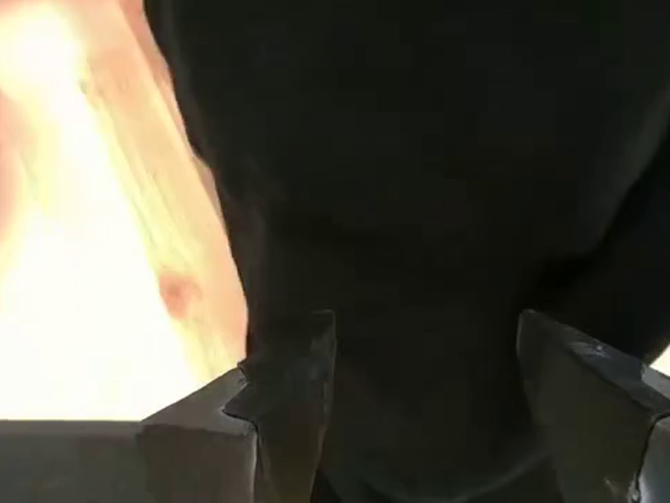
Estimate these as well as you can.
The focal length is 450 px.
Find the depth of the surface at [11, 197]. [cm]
28.6
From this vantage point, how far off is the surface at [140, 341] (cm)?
24.8
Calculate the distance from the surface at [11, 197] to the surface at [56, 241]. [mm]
43
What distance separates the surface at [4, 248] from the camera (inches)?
10.7
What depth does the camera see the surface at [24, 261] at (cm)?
26.8
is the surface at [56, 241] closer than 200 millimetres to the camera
No
